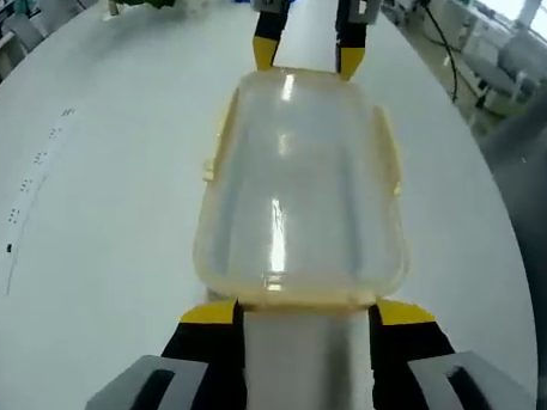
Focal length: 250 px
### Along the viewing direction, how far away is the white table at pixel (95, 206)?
It's 7.8 inches away.

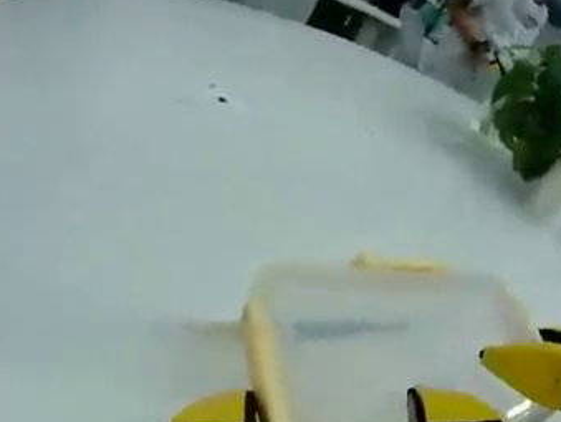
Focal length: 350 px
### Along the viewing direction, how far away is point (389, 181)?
It's 15.4 inches away.

